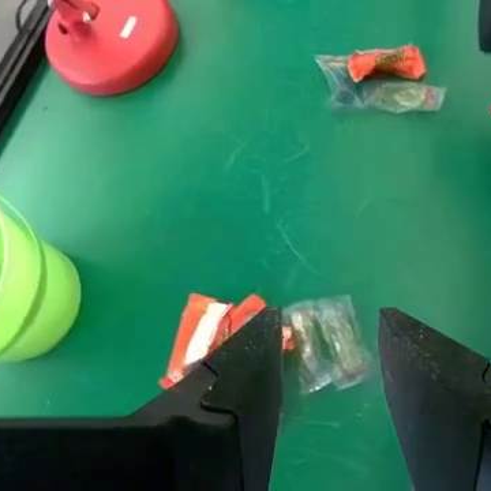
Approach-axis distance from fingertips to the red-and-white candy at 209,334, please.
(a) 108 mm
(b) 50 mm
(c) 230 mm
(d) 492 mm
(c)
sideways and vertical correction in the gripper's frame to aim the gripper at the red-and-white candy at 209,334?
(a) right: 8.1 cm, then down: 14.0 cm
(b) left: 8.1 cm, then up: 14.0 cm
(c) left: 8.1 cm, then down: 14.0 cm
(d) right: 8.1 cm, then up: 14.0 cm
(c)
